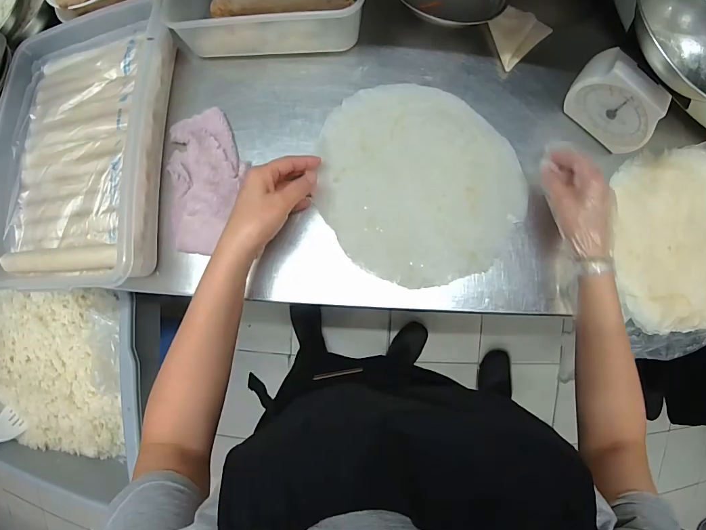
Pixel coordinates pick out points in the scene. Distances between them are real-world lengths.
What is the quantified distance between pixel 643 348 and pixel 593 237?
219 millimetres

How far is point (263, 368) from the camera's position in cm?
129.0

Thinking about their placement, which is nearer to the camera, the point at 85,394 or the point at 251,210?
the point at 251,210

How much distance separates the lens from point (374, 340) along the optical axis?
1.26 meters

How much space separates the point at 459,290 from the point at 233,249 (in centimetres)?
24.3

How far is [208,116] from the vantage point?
46.5 centimetres

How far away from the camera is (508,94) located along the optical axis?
0.47m

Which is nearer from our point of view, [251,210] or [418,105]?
[251,210]

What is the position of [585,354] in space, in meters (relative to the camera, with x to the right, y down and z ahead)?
(0.228, 0.088, 0.358)

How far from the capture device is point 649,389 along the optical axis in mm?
1129

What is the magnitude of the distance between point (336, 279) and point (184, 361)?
18.7 cm

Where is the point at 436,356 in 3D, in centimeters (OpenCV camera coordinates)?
(24.9, 27.3, 121.3)

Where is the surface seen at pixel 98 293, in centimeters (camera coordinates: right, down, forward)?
(-48.4, 5.1, 68.6)

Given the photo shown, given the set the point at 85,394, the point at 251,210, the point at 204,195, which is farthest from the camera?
the point at 85,394

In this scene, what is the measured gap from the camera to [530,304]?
1.460 feet

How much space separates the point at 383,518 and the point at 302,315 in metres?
1.07

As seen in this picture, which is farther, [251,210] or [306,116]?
[306,116]

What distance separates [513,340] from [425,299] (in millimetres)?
914

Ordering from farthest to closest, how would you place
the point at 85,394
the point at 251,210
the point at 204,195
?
the point at 85,394
the point at 204,195
the point at 251,210

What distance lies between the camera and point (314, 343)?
1.18 m

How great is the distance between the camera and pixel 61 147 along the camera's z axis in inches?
16.76

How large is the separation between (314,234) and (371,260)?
0.07 m

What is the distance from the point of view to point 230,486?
0.21m
